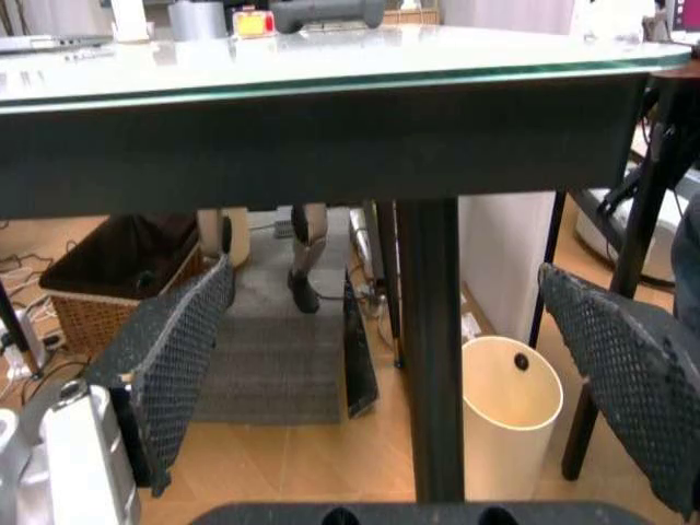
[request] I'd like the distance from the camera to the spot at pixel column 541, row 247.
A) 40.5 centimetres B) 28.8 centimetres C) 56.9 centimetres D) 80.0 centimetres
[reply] D
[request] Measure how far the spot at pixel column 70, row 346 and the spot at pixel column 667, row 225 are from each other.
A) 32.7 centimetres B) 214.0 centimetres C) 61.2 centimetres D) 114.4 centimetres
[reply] B
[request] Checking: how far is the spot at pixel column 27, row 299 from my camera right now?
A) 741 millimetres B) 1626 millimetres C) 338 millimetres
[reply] B
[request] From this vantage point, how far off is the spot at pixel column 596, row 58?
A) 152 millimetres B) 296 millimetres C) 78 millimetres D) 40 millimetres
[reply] A
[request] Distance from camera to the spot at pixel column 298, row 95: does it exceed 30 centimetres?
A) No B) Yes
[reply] A
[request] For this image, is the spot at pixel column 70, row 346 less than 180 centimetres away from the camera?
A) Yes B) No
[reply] A
